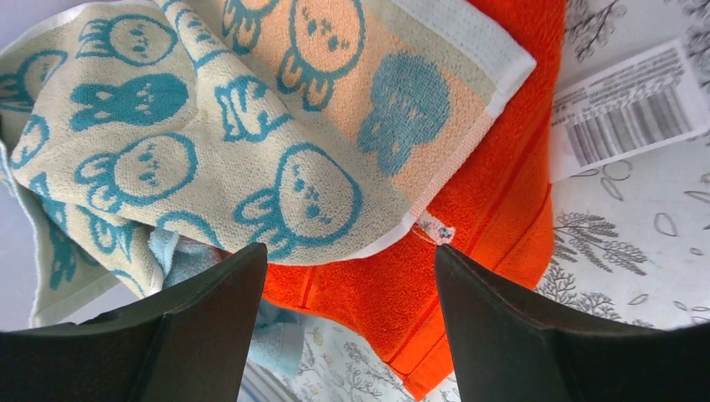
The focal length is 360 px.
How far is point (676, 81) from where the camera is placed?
0.359ft

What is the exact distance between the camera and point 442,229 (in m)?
0.18

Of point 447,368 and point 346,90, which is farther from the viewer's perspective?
point 447,368

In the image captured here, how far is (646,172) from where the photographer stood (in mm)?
122

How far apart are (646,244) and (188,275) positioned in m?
0.24

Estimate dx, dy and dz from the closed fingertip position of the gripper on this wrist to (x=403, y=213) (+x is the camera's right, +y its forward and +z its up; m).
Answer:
(0.025, 0.028, 0.015)

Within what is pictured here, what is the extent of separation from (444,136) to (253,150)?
0.333 feet

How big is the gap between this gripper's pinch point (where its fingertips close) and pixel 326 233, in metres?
0.03

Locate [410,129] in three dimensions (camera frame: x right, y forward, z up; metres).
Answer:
(0.025, 0.166, 0.034)

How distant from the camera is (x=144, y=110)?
21.9 cm

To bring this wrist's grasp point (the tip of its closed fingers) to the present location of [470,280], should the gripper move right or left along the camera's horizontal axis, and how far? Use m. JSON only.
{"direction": "right", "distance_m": 0.036}

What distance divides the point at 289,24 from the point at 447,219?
13.0cm

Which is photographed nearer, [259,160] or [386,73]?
[386,73]

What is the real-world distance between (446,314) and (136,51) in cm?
26.2

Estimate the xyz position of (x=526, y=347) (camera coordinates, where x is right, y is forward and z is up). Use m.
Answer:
(0.034, 0.071, -0.028)

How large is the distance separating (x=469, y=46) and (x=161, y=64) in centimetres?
21.0

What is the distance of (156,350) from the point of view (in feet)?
0.22

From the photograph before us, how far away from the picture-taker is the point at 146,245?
0.22 m

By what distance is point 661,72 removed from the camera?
111mm

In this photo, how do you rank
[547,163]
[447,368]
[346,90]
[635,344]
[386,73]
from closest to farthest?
[635,344], [547,163], [386,73], [346,90], [447,368]

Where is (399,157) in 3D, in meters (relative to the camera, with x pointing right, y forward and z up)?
(0.021, 0.175, 0.023)

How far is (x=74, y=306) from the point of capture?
0.28 metres

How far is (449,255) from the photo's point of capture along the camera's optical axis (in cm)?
12.9

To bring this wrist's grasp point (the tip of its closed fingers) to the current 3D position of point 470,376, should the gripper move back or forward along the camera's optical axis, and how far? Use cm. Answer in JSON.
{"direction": "back", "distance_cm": 4.4}

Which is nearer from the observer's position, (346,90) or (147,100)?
(346,90)

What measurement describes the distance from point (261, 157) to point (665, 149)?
169 mm

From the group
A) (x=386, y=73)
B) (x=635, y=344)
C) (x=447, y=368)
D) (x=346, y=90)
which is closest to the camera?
(x=635, y=344)
